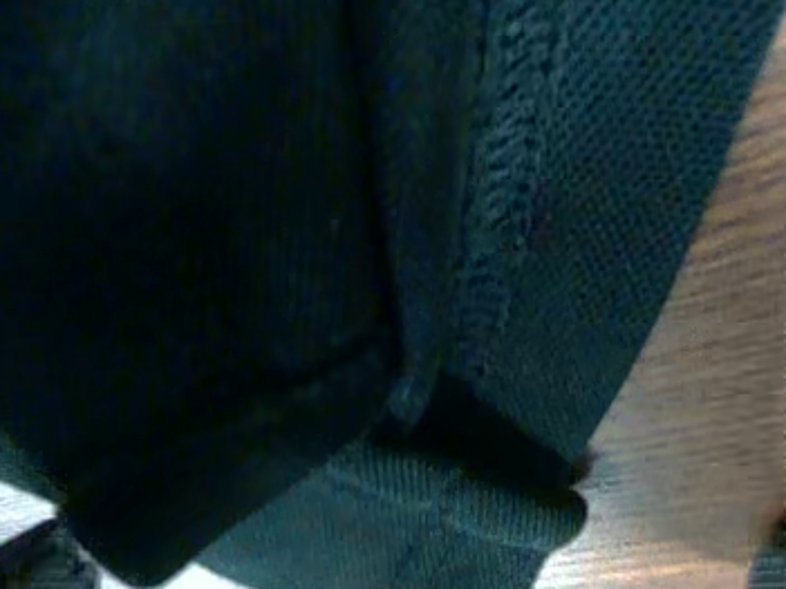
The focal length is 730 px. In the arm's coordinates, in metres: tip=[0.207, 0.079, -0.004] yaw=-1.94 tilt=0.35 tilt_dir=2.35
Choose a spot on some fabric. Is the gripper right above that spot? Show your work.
Fabric: pixel (213, 175)
Where the gripper would land: (419, 549)
Gap right in the picture ≈ -0.020 m
Gap up in the picture ≈ 0.052 m
Picture right, in the arm's axes = (cos(yaw), sin(yaw)) = (cos(-1.94), sin(-1.94)) = (-0.361, -0.933)
Picture up, in the arm's axes = (-sin(yaw), cos(yaw)) = (0.933, -0.361)
Move = gap right × picture right + gap up × picture up = -0.020 × (-0.361, -0.933) + 0.052 × (0.933, -0.361) = (0.056, 0.000) m
Target = tip + move = (0.207, 0.079) + (0.056, 0.000) = (0.263, 0.079) m
Length of the move = √(0.056² + 0.000²) = 0.056 m
Lined up (within 0.02 m)? 0.056 ≥ 0.02, so no
